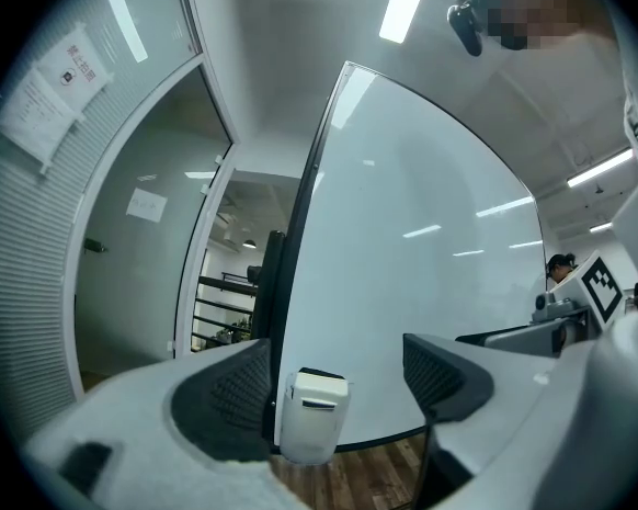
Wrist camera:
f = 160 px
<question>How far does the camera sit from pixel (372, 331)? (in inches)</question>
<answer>8.4</answer>
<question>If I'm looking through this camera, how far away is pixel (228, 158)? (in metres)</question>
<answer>1.452</answer>
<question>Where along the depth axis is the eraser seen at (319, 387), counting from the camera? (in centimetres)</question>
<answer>12.8</answer>
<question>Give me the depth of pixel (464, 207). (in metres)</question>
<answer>0.285</answer>
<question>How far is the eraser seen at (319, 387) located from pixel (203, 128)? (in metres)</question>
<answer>1.756</answer>
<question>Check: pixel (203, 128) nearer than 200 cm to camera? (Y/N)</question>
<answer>Y</answer>
